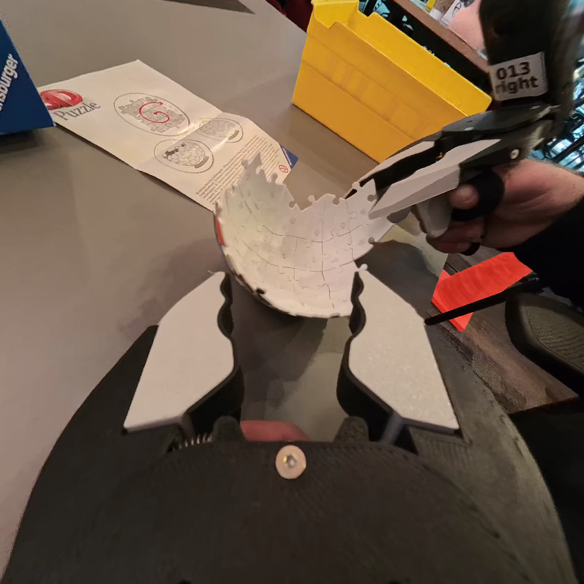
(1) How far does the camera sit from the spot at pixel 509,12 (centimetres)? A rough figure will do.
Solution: 16cm.
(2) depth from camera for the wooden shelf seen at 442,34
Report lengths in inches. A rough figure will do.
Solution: It's 44in away.
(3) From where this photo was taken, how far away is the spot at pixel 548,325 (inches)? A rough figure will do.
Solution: It's roughly 8in from the lens.
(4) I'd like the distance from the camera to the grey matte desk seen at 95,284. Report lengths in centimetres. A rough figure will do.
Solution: The camera is 15cm from the grey matte desk seen at 95,284.
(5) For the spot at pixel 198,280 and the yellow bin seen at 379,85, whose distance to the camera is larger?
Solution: The more distant is the yellow bin seen at 379,85.
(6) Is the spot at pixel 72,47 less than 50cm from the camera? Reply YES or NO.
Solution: YES
